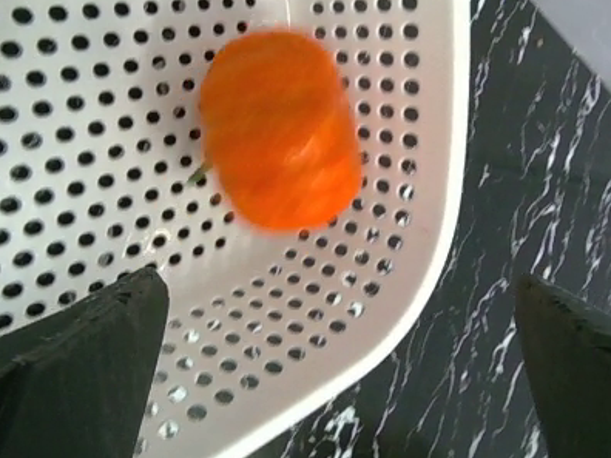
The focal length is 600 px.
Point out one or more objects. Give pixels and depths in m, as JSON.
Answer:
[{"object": "orange round fruit", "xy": [280, 130], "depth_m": 0.210}]

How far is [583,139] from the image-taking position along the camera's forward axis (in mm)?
525

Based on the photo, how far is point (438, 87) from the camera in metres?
0.25

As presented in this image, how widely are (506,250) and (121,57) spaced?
0.35 meters

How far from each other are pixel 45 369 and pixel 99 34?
0.17 meters

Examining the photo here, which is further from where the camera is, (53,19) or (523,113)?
(523,113)

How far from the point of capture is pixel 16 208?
22.7 cm

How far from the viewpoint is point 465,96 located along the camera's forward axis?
0.25 metres

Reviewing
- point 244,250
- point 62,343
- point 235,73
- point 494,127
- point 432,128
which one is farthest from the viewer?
point 494,127

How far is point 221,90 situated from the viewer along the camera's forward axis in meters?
0.22

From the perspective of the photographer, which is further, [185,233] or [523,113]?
[523,113]

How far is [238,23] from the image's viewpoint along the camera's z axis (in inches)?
10.32

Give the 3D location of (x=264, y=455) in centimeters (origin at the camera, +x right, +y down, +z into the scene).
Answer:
(-2.3, 12.9, 35.0)

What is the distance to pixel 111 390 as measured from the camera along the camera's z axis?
115mm

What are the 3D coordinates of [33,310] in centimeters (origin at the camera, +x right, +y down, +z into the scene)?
(-10.5, 3.2, 24.3)

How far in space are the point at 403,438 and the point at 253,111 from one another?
0.32 m

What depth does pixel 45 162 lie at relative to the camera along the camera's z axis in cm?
22.7
